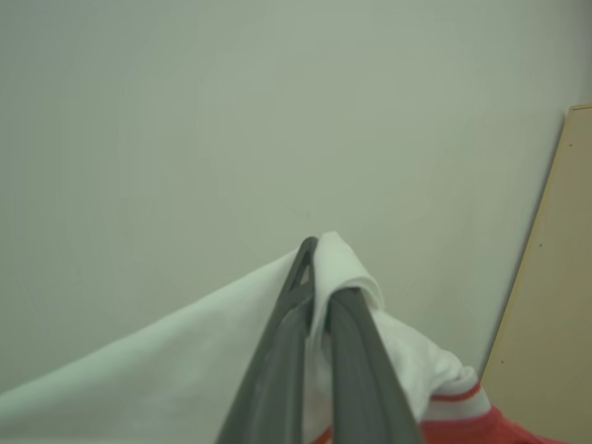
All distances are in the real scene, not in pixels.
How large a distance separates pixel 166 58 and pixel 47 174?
281mm

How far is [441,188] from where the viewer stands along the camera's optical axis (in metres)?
0.888

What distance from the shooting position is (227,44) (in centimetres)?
61.3

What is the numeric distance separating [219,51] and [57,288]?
512mm

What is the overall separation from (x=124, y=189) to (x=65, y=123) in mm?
128

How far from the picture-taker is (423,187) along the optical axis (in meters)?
0.863

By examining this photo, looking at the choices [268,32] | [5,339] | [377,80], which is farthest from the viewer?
[377,80]

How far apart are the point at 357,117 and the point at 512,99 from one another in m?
0.504

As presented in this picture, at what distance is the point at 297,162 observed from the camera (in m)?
0.684

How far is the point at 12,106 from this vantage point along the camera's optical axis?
1.444 feet

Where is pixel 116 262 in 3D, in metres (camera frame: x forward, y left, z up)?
(0.515, 0.301, -0.069)

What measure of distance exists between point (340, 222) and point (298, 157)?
189 millimetres

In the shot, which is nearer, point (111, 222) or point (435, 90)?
point (111, 222)

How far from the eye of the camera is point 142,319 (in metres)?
0.533

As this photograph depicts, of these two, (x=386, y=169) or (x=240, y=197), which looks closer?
(x=240, y=197)

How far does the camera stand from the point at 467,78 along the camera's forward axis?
816mm

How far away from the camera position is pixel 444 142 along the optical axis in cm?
87.0

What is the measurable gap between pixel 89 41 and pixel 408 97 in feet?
2.390

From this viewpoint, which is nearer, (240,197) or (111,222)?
(111,222)

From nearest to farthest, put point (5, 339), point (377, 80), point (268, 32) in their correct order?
point (5, 339)
point (268, 32)
point (377, 80)

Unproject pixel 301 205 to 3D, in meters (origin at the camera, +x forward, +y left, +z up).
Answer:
(0.687, -0.015, 0.039)

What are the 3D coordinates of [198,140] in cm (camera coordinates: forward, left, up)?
(58.4, 18.2, 15.5)

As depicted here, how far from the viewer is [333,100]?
0.732m
